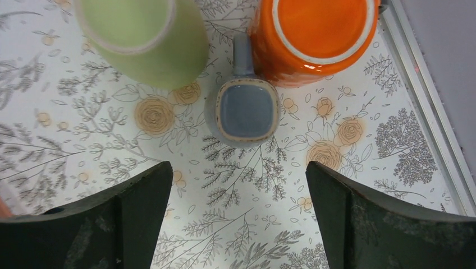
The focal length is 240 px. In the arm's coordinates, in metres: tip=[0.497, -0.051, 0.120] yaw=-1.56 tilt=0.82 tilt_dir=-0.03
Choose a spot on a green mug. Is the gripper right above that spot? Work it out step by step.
Green mug: pixel (143, 33)
Spot straight below the gripper: (235, 149)
Gap right in the image ~ -0.054 m
Gap up in the image ~ 0.079 m
Image right, in the arm's axes = (cos(yaw), sin(yaw)) = (cos(-1.56), sin(-1.56)) = (0.011, -1.000)
Image up, in the arm's axes = (-sin(yaw), cos(yaw)) = (1.000, 0.011)
Move = gap right * image right + gap up * image up = -0.054 * (0.011, -1.000) + 0.079 * (1.000, 0.011) = (0.078, 0.055) m
Target = tip + move = (0.497, -0.051) + (0.078, 0.055) = (0.575, 0.004) m
Distance to move = sqrt(0.078**2 + 0.055**2) = 0.095 m
Lined up (within 0.02 m)? 0.095 >= 0.02, so no
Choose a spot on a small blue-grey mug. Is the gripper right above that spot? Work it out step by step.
Small blue-grey mug: pixel (247, 111)
Spot straight below the gripper: (235, 149)
Gap right in the image ~ 0.006 m
Gap up in the image ~ 0.034 m
Image right, in the arm's axes = (cos(yaw), sin(yaw)) = (cos(-1.56), sin(-1.56)) = (0.011, -1.000)
Image up, in the arm's axes = (-sin(yaw), cos(yaw)) = (1.000, 0.011)
Move = gap right * image right + gap up * image up = 0.006 * (0.011, -1.000) + 0.034 * (1.000, 0.011) = (0.034, -0.006) m
Target = tip + move = (0.497, -0.051) + (0.034, -0.006) = (0.531, -0.057) m
Distance to move = sqrt(0.034**2 + (-0.006)**2) = 0.035 m
Lined up (within 0.02 m)? 0.035 >= 0.02, so no
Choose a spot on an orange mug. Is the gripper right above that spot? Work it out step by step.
Orange mug: pixel (319, 28)
Spot straight below the gripper: (235, 149)
Gap right in the image ~ 0.056 m
Gap up in the image ~ 0.090 m
Image right, in the arm's axes = (cos(yaw), sin(yaw)) = (cos(-1.56), sin(-1.56)) = (0.011, -1.000)
Image up, in the arm's axes = (-sin(yaw), cos(yaw)) = (1.000, 0.011)
Move = gap right * image right + gap up * image up = 0.056 * (0.011, -1.000) + 0.090 * (1.000, 0.011) = (0.091, -0.055) m
Target = tip + move = (0.497, -0.051) + (0.091, -0.055) = (0.588, -0.106) m
Distance to move = sqrt(0.091**2 + (-0.055)**2) = 0.106 m
Lined up (within 0.02 m)? 0.106 >= 0.02, so no
